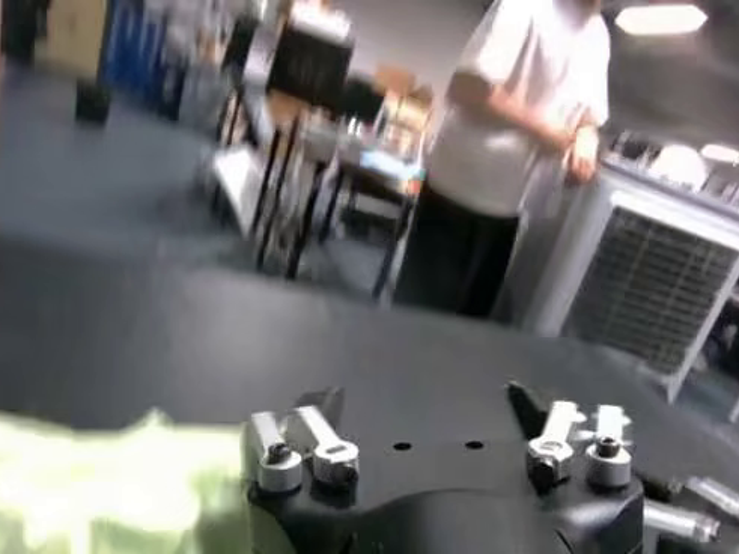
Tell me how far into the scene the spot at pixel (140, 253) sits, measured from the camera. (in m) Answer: 2.58 m
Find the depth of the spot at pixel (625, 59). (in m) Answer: 5.38 m
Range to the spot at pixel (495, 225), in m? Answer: 1.33 m
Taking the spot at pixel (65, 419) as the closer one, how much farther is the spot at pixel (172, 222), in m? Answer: 2.76 m
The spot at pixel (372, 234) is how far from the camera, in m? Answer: 4.37 m
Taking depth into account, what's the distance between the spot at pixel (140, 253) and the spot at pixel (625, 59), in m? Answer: 5.46 m
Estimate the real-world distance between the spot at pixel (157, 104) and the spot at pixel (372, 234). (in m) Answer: 4.03 m
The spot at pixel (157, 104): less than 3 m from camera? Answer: no
